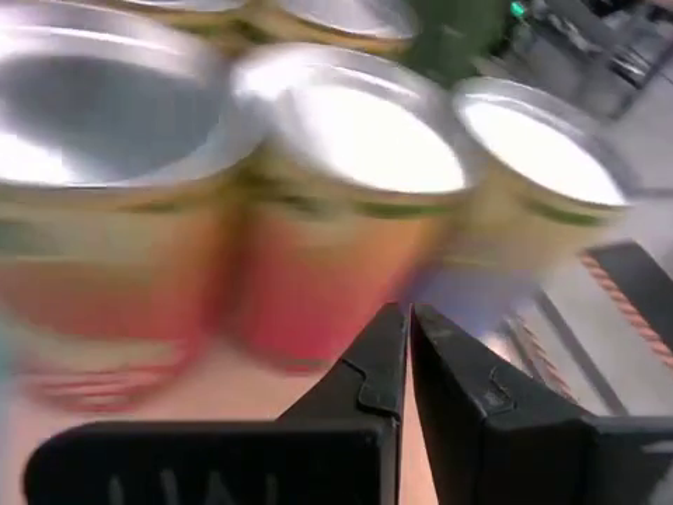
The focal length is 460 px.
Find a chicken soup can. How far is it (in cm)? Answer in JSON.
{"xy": [362, 181], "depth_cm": 10.9}
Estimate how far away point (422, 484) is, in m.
0.164
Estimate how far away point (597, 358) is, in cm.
167.1
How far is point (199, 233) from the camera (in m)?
0.106
